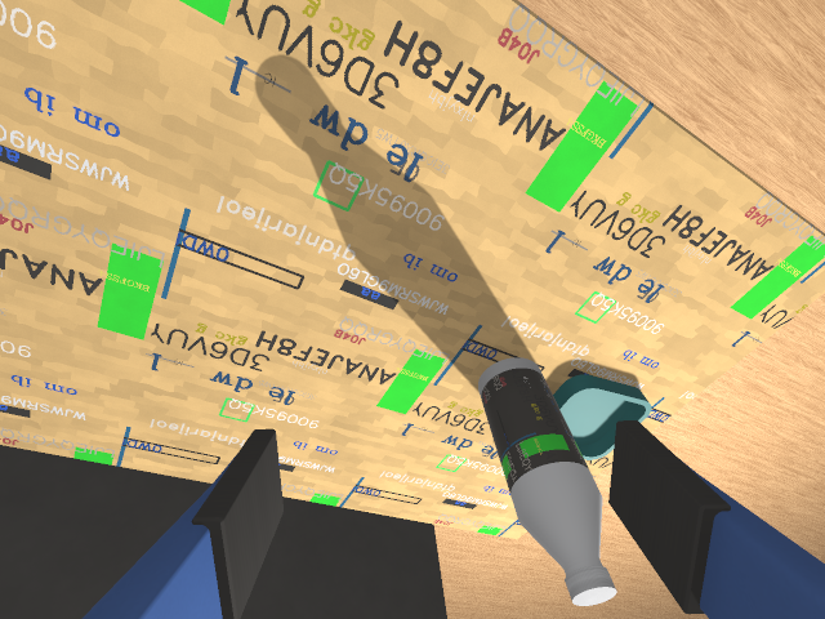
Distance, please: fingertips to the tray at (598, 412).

about 422 millimetres

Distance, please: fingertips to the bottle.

about 236 millimetres

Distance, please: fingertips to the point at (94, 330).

about 361 millimetres

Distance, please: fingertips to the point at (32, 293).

about 372 millimetres

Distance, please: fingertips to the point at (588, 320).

about 327 millimetres

